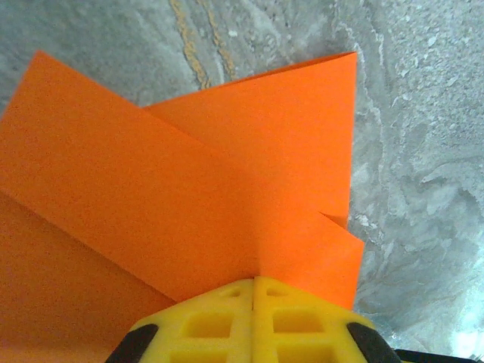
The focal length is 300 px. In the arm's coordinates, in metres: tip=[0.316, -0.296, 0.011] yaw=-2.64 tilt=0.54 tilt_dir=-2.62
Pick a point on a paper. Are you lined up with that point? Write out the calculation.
Paper: pixel (193, 218)
Spot straight below the gripper: (249, 293)
Error right in the picture ≈ -0.016 m
Error up in the picture ≈ 0.033 m
Picture right, in the arm's axes = (cos(yaw), sin(yaw)) = (cos(-2.64), sin(-2.64)) = (-0.877, -0.481)
Picture up, in the arm's axes = (-sin(yaw), cos(yaw)) = (0.481, -0.877)
Move = error right × picture right + error up × picture up = -0.016 × (-0.877, -0.481) + 0.033 × (0.481, -0.877) = (0.030, -0.021) m
Goal = tip + move = (0.316, -0.296) + (0.030, -0.021) = (0.346, -0.317) m
Length of the move = √(0.030² + (-0.021)²) = 0.037 m
Lined up (within 0.02 m)? 0.037 ≥ 0.02, so no
